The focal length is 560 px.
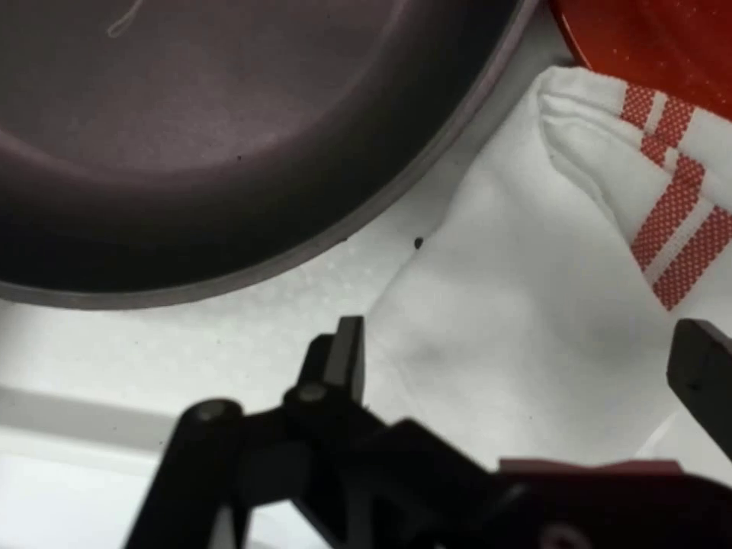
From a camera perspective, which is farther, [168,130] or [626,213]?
[168,130]

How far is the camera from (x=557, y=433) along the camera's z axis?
0.238 metres

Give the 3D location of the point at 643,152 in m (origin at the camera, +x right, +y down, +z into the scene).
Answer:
(0.090, -0.040, 0.176)

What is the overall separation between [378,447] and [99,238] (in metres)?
0.190

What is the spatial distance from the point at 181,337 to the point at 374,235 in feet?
0.332

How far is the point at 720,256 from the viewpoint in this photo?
166mm

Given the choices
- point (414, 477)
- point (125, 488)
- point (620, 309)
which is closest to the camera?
point (414, 477)

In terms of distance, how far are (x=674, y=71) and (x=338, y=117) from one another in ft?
0.430

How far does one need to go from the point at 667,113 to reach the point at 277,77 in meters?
0.148

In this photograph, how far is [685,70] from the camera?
0.668 feet

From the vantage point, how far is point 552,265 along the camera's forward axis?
0.205 metres

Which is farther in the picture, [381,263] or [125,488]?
[125,488]

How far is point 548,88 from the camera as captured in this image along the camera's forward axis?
0.193 meters

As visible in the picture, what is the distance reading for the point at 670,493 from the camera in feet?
0.290

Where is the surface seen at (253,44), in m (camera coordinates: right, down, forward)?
(-0.045, -0.093, 0.232)

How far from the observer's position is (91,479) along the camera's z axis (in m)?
0.297

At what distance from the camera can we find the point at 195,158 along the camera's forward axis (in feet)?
0.802

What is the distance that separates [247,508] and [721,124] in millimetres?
168

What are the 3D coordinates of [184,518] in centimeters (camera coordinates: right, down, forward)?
(-2.6, 3.5, 8.3)

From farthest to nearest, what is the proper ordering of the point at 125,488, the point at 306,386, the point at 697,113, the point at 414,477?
the point at 125,488 > the point at 697,113 > the point at 306,386 > the point at 414,477

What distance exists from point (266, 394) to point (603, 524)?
20.4 centimetres

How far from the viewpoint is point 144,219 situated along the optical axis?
24.3 cm
